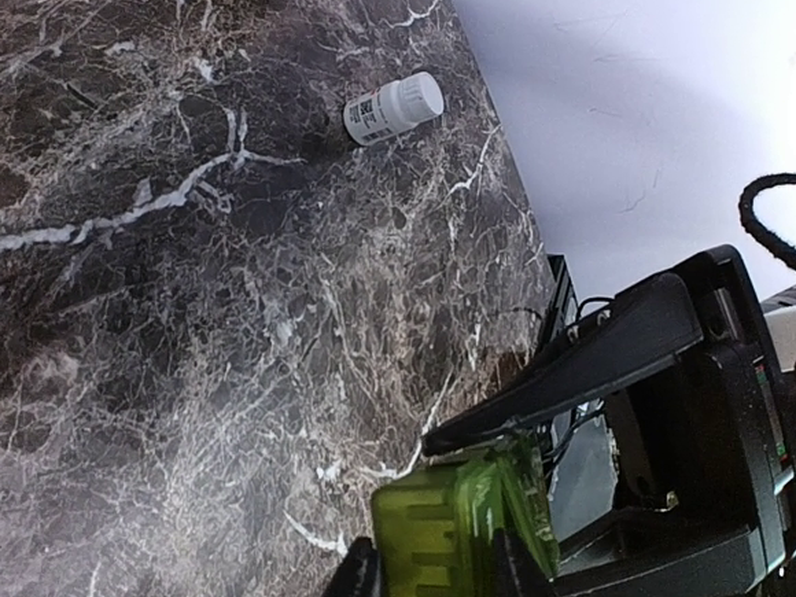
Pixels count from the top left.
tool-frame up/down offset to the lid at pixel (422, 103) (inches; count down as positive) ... -3.5
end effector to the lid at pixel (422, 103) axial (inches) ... 8.8
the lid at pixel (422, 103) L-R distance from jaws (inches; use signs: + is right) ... -0.3
